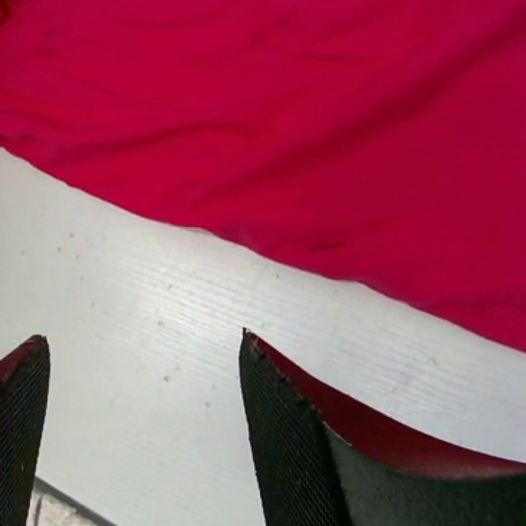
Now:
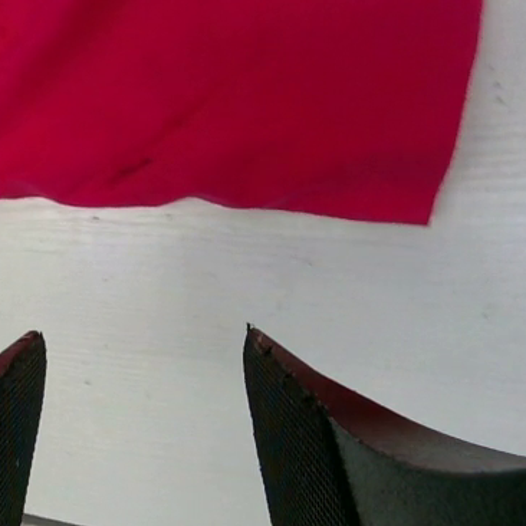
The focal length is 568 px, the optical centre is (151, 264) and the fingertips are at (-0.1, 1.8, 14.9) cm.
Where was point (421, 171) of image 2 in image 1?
out of view
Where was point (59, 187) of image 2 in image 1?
[266, 242]
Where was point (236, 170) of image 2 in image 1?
[404, 272]
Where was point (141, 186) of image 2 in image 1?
[327, 261]
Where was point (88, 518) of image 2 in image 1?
out of view
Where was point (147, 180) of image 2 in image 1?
[334, 258]
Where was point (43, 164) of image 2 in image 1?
[260, 223]
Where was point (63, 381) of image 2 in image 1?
[188, 399]
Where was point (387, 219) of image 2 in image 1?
[508, 343]
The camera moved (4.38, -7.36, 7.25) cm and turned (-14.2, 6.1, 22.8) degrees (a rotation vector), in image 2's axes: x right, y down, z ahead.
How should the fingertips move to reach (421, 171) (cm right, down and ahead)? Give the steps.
In image 1: out of view, so can't triangulate
Estimated depth ≈ 18.6 cm
Right of the camera ≈ 9.0 cm
Down from the camera ≈ -3.1 cm
From the fingertips = (right, down, depth) - fingertips = (9.0, -3.1, 18.6) - (-0.1, 1.8, 14.9) = (9.1, -4.9, 3.7) cm
If I closed now, would that point be between the fingertips? no
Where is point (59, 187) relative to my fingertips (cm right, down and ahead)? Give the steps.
In image 1: (266, 242)
Lens distortion: small
Corrected for the turn = (266, 242) rotated by (14.2, -6.1, -22.8) degrees = (163, 68)
Disparity in y = 68 - 187 = -119 px
Pixels from centre = 68 - 264 = -196 px
Depth = (focal length * move down - pixels from centre * move ahead) / disparity = (568 * (-7.36) - (-196) * 7.25) / (-119) = (-4180.48 - (-1421)) / (-119) = -2759.48 / (-119) = 23.2 cm
Right of the camera = (x - centre x) * depth / focal length = (59 - 151) * 23.2 / 568 = -3.8 cm
Down from the camera = (y - centre y) * depth / focal length = (187 - 264) * 23.2 / 568 = -3.1 cm
From the fingertips = (right, down, depth) - fingertips = (-3.8, -3.1, 23.2) - (-0.1, 1.8, 14.9) = (-3.7, -4.9, 8.3) cm
If I closed now, would that point be between the fingertips? no
